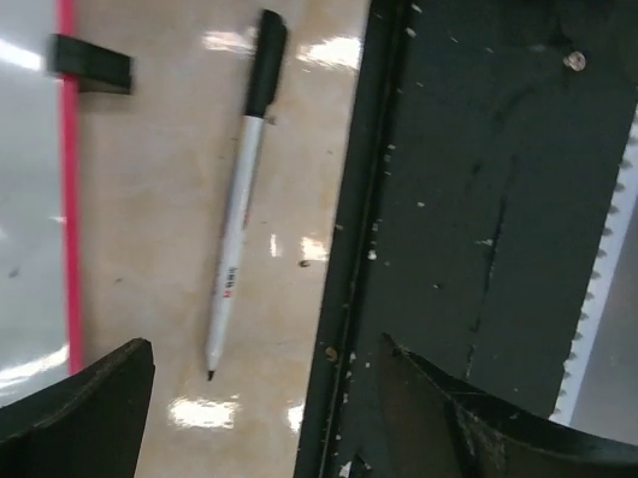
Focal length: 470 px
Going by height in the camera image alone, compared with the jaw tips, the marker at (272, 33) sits higher.
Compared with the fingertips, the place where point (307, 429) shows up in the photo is lower.
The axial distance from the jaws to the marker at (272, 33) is 5 inches.
